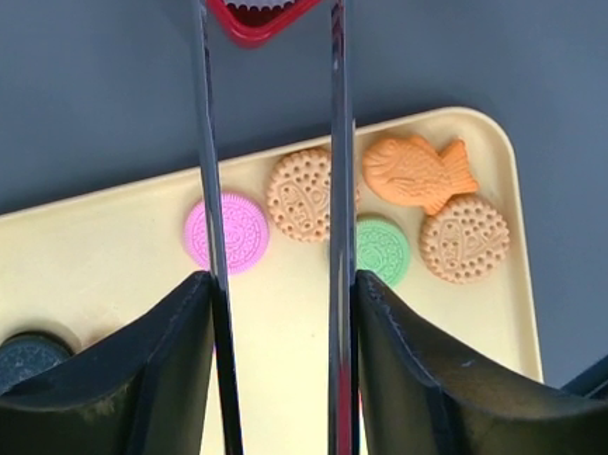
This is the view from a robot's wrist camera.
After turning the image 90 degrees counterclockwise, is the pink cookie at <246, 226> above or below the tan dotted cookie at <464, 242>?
below

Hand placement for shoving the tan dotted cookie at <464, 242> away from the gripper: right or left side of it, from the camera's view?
left

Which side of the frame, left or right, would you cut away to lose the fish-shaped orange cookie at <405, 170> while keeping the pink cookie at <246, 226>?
right

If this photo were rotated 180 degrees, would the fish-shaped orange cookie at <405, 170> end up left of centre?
yes

